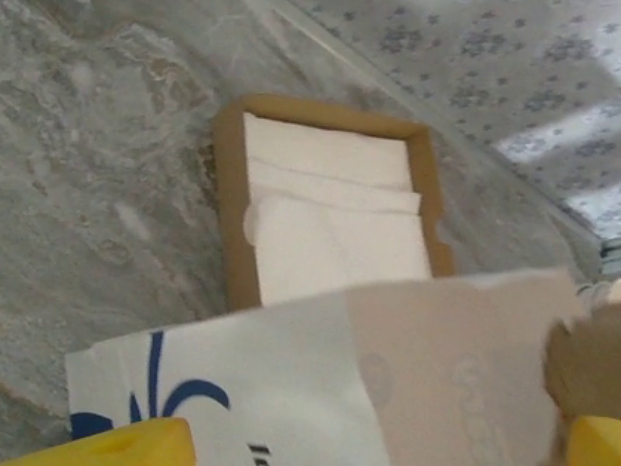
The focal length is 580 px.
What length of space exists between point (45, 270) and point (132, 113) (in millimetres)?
135

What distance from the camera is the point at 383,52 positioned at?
25.13 inches

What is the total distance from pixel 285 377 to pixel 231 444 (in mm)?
56

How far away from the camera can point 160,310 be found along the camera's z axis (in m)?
0.435

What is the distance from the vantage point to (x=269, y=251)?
1.505 feet

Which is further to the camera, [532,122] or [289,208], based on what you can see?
[532,122]

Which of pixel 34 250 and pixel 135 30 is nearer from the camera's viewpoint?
pixel 34 250

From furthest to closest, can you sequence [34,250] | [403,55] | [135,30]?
[403,55], [135,30], [34,250]

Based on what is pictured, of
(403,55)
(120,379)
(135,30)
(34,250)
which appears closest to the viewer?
(120,379)

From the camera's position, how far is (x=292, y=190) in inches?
19.48

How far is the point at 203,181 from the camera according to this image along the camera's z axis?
1.571 feet

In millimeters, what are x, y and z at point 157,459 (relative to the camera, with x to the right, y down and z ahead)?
(-21, 31, 82)

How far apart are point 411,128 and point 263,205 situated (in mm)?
196

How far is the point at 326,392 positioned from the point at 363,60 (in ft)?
1.689

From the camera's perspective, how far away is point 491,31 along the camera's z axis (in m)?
0.577

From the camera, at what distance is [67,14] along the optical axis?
0.442 m

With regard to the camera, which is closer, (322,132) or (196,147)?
(196,147)

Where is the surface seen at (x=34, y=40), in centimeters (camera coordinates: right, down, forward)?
(-19.1, -13.4, 42.4)

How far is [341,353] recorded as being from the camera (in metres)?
0.169

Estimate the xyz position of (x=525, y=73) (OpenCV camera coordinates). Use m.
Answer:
(0.236, -0.176, 0.618)

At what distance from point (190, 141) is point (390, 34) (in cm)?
26.3

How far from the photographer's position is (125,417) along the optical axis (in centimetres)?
32.0

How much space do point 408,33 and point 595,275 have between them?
1.639 feet
